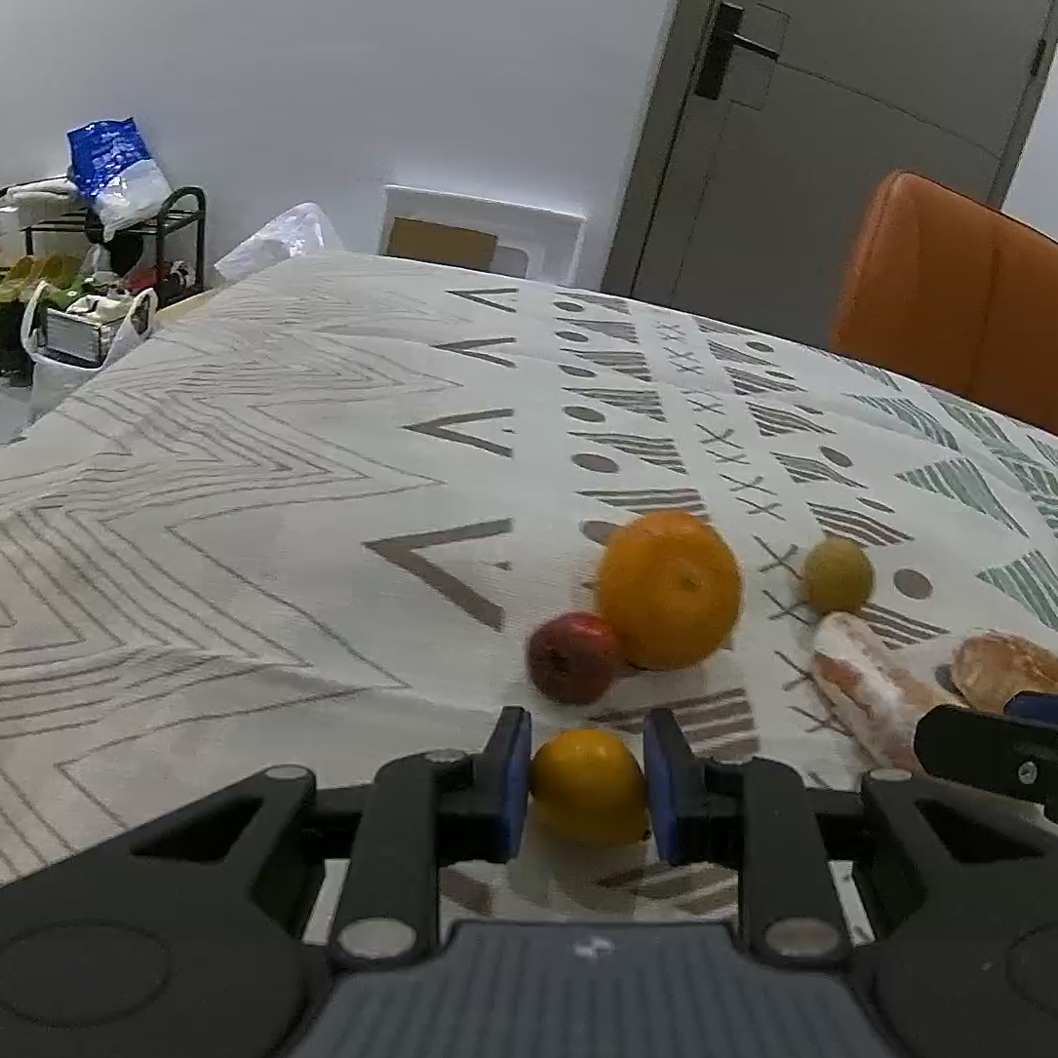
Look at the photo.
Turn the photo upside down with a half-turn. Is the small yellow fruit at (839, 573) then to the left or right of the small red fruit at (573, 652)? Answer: left
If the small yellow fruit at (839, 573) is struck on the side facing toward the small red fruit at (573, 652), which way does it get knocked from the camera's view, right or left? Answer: right
